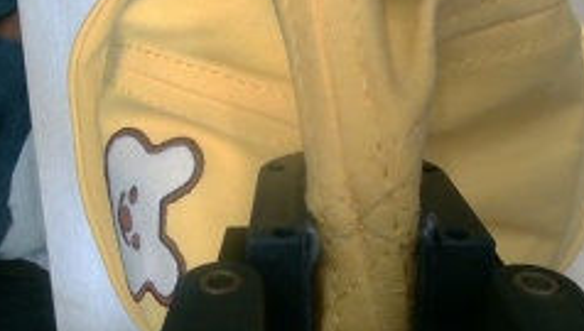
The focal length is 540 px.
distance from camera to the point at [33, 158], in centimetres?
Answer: About 33.6cm.
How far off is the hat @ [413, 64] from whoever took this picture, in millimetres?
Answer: About 90mm.
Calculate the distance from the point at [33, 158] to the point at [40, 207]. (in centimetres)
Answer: About 3.2cm.
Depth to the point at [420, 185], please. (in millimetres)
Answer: About 97mm.
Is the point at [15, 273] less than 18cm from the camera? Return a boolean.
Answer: False
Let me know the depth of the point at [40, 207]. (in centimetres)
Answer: About 34.3cm.
